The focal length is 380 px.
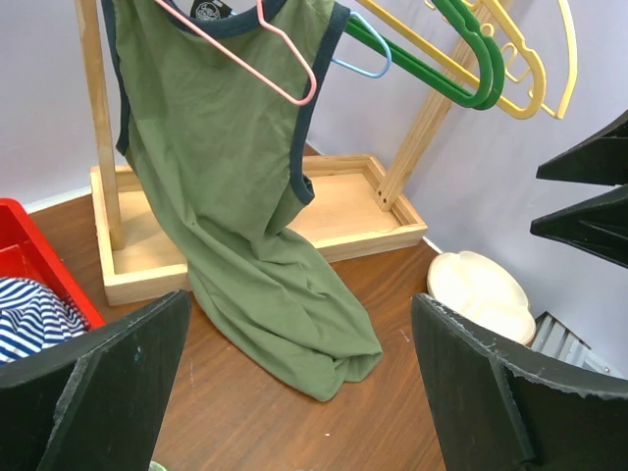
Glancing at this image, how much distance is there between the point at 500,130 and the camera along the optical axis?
679mm

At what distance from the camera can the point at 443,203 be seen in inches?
32.13

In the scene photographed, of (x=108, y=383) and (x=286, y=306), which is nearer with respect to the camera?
(x=108, y=383)

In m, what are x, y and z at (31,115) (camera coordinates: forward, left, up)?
(0.526, 0.402, 0.172)

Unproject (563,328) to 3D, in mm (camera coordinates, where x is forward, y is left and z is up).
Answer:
(747, -480, -177)

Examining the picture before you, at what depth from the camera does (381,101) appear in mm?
820

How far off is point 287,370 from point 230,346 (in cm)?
8.9

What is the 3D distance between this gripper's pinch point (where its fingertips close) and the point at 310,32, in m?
0.277

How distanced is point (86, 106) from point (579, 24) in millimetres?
741

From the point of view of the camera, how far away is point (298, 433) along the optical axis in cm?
48.8

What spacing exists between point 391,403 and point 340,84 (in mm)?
675

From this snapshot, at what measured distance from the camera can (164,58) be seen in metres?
0.421

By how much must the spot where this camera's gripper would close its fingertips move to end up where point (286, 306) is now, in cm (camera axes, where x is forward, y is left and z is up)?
(40.2, 4.1, -7.3)

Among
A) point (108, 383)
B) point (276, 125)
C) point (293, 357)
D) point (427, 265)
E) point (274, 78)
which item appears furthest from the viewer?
point (427, 265)

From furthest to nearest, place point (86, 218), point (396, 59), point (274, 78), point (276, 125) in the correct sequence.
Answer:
point (86, 218), point (396, 59), point (276, 125), point (274, 78)

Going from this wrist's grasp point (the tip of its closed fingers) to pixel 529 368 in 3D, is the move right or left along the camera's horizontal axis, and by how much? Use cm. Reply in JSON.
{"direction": "right", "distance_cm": 5.1}

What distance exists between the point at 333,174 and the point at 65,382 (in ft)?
2.642

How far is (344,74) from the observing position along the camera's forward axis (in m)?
0.853

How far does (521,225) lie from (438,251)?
165 mm

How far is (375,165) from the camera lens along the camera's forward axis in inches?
33.87

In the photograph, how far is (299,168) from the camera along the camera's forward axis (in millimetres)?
459

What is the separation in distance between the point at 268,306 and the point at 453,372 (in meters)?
0.461

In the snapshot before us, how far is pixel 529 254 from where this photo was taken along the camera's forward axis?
73.7 centimetres

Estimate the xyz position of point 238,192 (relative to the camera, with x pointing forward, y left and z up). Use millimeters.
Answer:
(472, 100, 57)

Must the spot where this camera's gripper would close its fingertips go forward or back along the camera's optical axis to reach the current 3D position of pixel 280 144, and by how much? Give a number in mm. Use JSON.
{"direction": "forward", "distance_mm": 270}

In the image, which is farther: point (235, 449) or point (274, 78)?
point (235, 449)

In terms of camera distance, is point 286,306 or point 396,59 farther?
point 286,306
